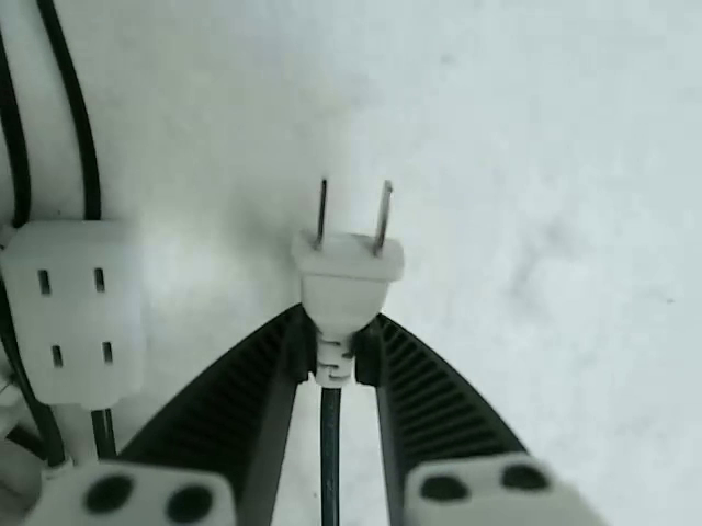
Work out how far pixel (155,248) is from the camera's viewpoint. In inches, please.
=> 5.8 inches
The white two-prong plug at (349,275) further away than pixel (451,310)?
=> Nope
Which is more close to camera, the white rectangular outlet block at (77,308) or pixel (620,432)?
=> The white rectangular outlet block at (77,308)
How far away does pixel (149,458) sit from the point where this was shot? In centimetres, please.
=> 8.3 centimetres
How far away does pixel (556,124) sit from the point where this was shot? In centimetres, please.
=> 13.2 centimetres
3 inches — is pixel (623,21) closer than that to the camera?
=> Nope
